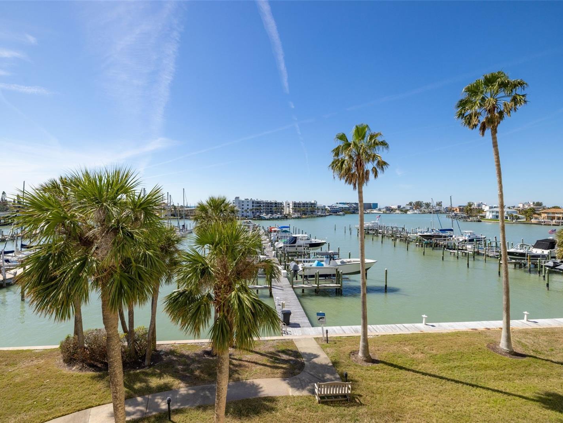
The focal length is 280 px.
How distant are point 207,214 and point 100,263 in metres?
10.2

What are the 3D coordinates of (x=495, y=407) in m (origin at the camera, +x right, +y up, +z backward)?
(6.06, -5.54, -8.06)

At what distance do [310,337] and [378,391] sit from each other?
4585mm

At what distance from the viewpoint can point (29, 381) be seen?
922 centimetres

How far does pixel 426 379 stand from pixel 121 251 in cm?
1024

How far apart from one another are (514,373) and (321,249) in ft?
142

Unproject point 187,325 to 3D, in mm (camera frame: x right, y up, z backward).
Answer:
(-1938, -2363, -5796)

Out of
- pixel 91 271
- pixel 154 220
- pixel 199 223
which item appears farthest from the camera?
pixel 199 223

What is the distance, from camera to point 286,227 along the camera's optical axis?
229 feet

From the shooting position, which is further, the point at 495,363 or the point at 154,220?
the point at 495,363

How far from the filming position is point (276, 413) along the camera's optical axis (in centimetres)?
782

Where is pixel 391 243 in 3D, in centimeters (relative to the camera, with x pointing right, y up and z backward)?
(2442, -719, -6323)

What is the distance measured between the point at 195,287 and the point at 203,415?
441cm

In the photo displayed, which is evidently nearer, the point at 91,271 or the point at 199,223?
the point at 91,271

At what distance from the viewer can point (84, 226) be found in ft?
18.6

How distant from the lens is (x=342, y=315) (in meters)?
19.9

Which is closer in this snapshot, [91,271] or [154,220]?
[91,271]

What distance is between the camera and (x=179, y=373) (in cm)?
998

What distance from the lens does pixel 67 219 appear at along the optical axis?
534cm

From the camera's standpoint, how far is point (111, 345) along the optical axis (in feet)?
18.8

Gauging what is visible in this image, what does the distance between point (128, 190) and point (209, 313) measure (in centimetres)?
307

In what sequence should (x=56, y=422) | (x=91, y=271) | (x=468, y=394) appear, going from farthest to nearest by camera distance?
(x=468, y=394) > (x=56, y=422) > (x=91, y=271)

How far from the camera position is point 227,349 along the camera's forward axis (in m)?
5.89
